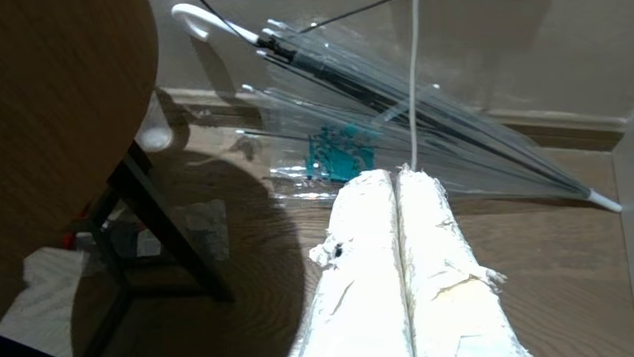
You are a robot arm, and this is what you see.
How far away from the viewer does pixel (631, 215) sit (millimeters)?
=> approximately 712 millimeters
Is the wood floor @ (553, 311) nearer the camera than pixel (245, 225) is? Write 1 for yes and 0 for no.
=> 1
Report the depth difference of pixel (315, 32) with respect to pixel (93, 16). In millimeters, please.
=> approximately 365 millimeters
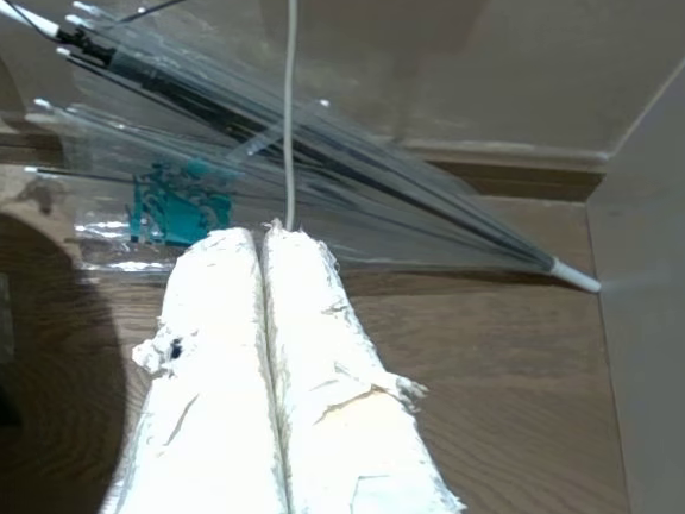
How far away from the viewer does pixel (657, 81) sit (millimeters)?
=> approximately 763 millimeters
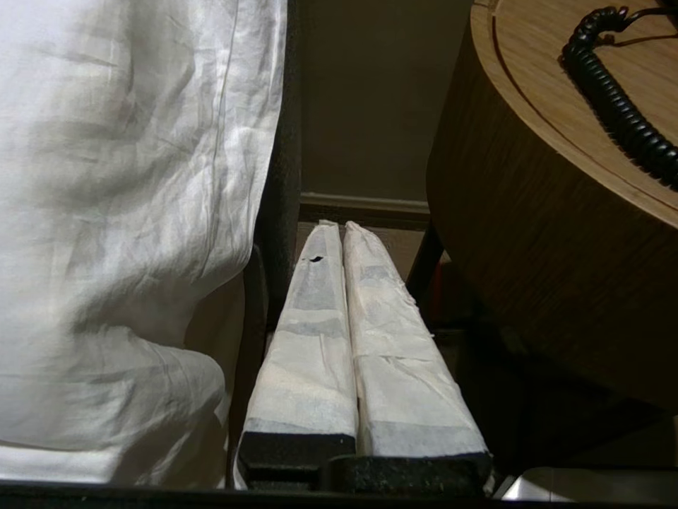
How far away from the viewer does the white bedding @ (56, 213) sit (millimeters)?
=> approximately 171 millimeters
